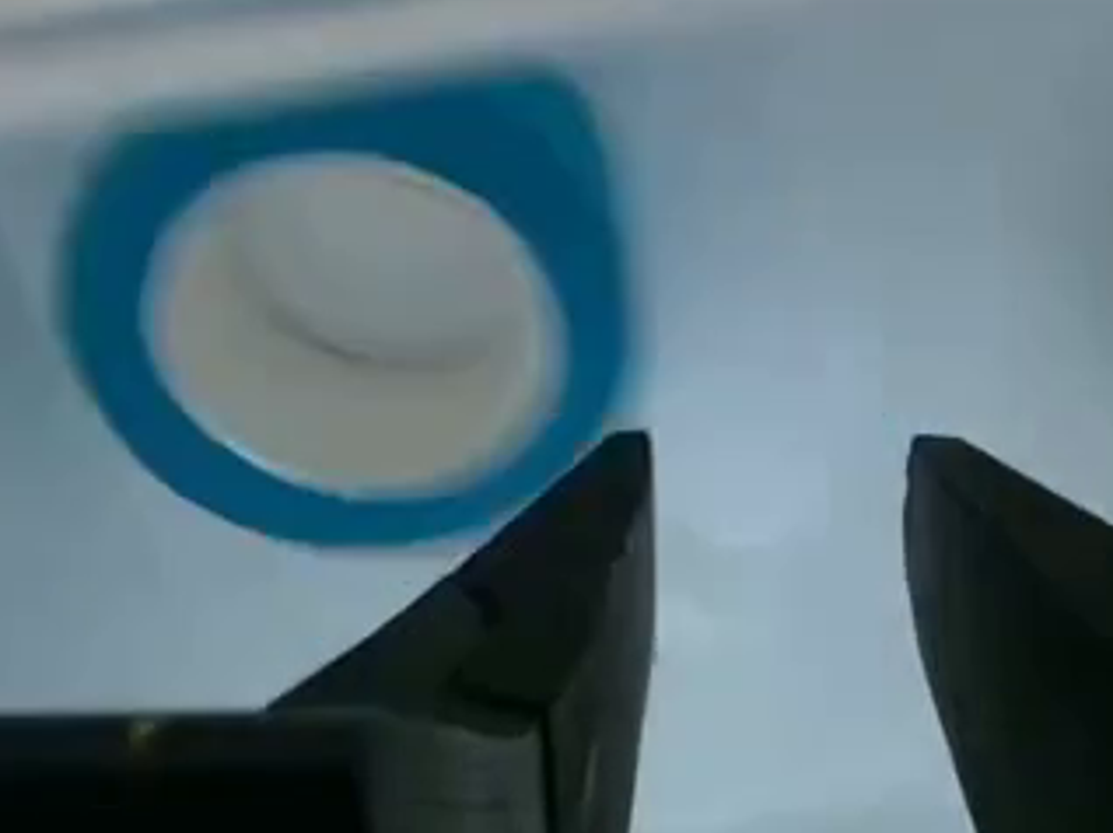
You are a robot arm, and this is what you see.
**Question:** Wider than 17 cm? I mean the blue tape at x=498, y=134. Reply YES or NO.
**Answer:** NO

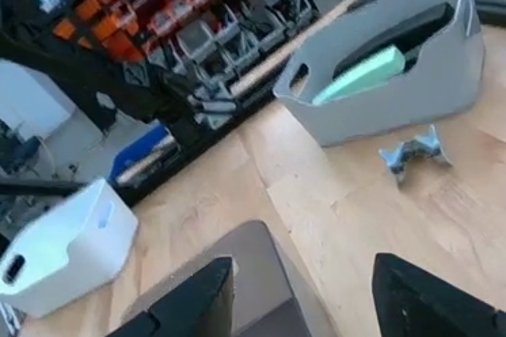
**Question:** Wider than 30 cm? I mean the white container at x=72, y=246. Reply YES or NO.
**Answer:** NO

